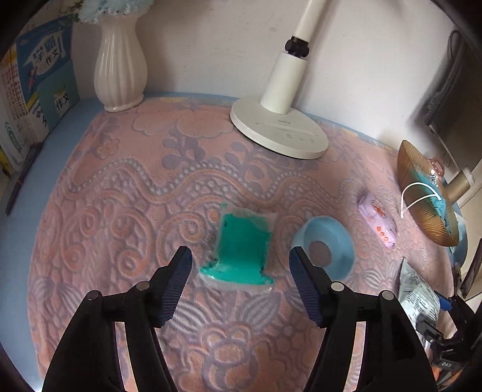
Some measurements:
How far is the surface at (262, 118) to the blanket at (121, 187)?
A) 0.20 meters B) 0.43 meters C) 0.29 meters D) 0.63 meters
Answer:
A
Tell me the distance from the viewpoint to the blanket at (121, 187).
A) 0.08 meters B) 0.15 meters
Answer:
B
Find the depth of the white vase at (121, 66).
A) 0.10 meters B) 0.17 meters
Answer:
B
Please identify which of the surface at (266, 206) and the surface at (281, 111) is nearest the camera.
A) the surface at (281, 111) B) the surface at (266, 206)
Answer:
B
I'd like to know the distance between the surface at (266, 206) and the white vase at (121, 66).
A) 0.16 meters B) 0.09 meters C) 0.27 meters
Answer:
C
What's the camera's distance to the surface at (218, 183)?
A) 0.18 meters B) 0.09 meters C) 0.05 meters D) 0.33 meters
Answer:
A
